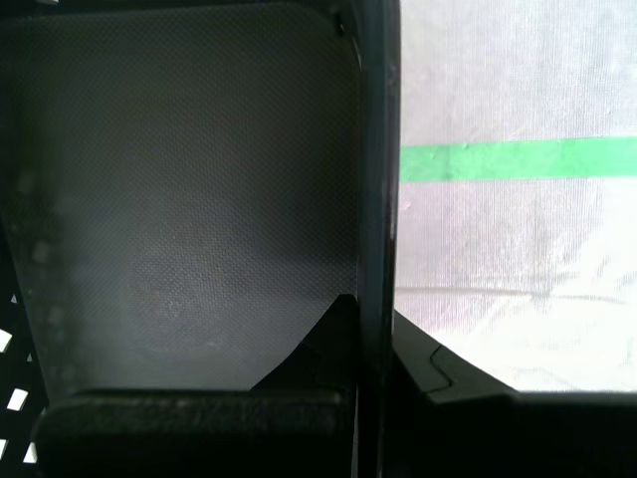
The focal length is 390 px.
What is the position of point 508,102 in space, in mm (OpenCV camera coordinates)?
(93, -71, 194)

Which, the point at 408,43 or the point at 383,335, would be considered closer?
the point at 383,335

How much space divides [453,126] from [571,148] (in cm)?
6.0

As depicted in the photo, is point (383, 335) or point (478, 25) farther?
point (478, 25)

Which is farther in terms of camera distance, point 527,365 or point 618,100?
point 527,365

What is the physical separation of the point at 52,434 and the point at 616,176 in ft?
0.776

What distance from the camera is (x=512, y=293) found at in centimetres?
20.6

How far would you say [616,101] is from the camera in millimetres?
186

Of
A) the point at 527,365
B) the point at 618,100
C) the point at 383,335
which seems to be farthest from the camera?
the point at 527,365

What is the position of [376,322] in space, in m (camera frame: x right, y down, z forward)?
(0.010, 0.016, 0.074)

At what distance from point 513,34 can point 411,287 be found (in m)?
0.139

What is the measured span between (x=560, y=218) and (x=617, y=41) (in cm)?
8.7

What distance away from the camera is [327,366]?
0.211 ft

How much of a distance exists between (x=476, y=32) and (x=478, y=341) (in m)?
0.162

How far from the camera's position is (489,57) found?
192 mm

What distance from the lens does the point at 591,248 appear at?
0.197 meters

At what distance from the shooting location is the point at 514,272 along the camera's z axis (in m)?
0.204

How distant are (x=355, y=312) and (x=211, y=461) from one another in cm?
5.8

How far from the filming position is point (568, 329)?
20.3cm

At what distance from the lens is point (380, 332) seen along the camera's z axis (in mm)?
74

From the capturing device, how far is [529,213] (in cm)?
19.9

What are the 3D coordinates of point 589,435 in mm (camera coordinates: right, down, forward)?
(24, 18, 35)

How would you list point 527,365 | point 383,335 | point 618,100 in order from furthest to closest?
point 527,365 → point 618,100 → point 383,335
